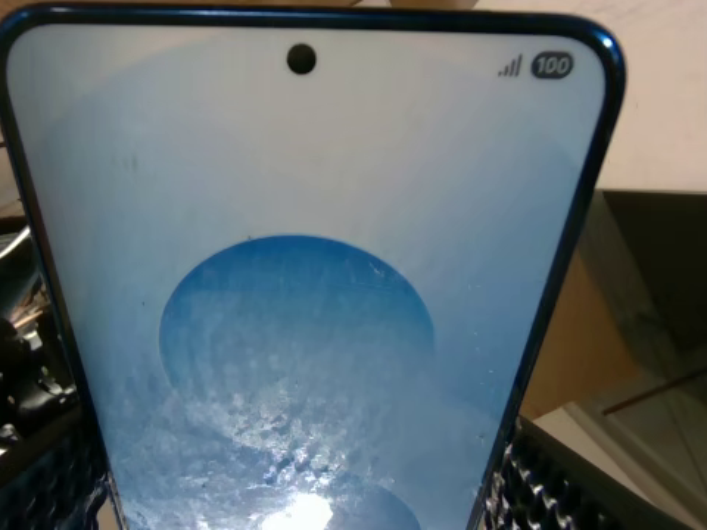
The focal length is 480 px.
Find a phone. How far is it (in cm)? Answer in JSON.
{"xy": [305, 171], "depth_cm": 6.3}
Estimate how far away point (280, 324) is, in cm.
7.4
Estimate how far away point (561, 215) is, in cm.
6.5
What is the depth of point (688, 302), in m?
0.916
